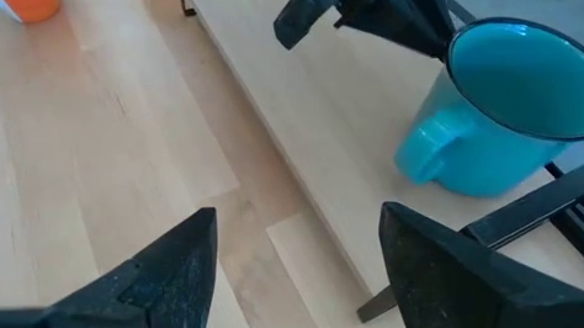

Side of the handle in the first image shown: right.
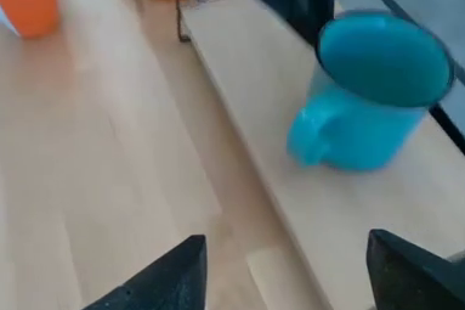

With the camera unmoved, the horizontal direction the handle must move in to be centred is left.
